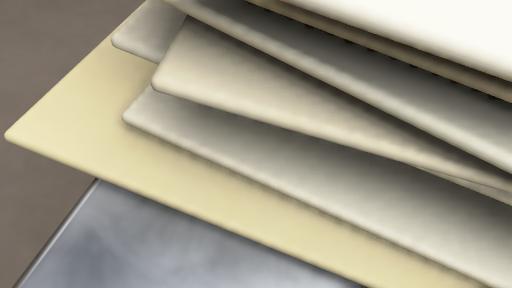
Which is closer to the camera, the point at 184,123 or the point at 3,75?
the point at 184,123

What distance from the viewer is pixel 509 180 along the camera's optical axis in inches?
7.99

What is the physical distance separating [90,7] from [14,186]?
86.3cm

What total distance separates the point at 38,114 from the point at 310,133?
8.07 inches

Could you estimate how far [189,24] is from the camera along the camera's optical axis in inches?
8.89

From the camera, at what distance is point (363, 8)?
0.501ft

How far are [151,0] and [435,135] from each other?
216 millimetres

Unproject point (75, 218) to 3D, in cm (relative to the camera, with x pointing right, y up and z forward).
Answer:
(-11.9, -4.9, 23.7)

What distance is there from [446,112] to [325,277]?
13.4 centimetres

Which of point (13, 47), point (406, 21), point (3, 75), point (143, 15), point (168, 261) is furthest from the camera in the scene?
point (13, 47)

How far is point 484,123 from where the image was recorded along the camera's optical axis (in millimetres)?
192

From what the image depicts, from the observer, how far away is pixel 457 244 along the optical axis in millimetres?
253

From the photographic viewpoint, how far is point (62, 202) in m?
1.009

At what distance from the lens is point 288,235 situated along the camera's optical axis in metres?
0.246

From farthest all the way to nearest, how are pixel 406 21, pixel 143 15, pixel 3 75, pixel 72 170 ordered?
pixel 3 75, pixel 72 170, pixel 143 15, pixel 406 21

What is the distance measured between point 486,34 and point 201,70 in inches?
5.53

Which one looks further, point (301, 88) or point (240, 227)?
point (240, 227)

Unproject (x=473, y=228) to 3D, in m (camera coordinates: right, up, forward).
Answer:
(0.159, -0.062, 0.263)

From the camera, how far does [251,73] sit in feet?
0.692

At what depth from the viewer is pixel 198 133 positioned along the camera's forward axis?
0.270 metres

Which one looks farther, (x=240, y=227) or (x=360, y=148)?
(x=240, y=227)

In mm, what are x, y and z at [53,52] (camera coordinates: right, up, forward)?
(-749, 338, 1329)
